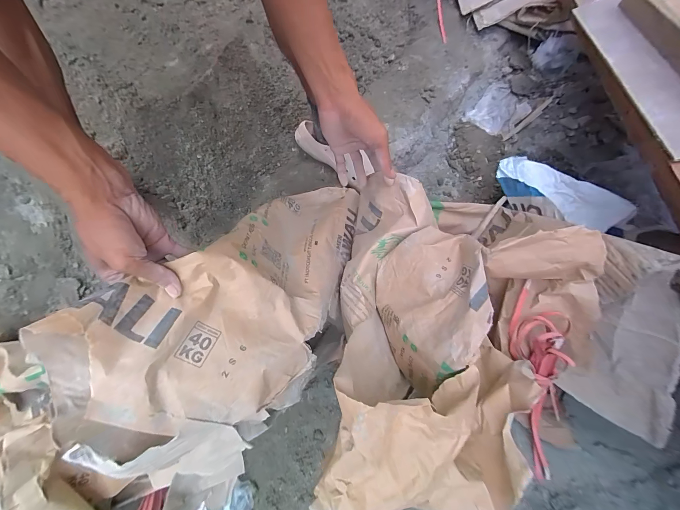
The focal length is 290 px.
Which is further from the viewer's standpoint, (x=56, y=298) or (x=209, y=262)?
(x=56, y=298)

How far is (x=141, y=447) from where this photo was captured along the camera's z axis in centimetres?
36.8

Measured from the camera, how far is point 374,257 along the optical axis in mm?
474

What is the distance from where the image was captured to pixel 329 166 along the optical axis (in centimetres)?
72.0

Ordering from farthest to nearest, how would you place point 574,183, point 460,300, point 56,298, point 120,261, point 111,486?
point 56,298 > point 574,183 > point 111,486 > point 460,300 > point 120,261

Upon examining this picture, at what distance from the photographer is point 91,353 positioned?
0.269m

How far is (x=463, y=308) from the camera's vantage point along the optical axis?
15.17 inches

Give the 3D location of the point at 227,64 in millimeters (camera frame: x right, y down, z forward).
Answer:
(-278, -469, 708)

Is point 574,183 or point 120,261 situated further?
point 574,183

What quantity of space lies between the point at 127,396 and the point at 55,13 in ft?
3.534

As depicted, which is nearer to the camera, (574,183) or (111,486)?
(111,486)

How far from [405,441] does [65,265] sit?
91.0 centimetres

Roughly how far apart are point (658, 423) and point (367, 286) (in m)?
0.428

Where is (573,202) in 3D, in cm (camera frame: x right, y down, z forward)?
(54.8, -12.2, 67.3)

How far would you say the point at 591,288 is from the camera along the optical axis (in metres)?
0.438

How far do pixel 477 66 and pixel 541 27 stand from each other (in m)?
0.204

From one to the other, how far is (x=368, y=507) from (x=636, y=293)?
0.438 meters

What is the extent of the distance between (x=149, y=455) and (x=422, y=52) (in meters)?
1.131

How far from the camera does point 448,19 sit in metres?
0.920

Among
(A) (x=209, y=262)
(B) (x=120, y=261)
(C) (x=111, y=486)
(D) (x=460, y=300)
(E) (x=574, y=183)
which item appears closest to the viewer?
(B) (x=120, y=261)

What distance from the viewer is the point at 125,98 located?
2.407 feet

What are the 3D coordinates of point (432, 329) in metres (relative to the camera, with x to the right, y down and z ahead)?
(0.131, 0.105, 0.406)

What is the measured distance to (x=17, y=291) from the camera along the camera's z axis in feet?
2.408
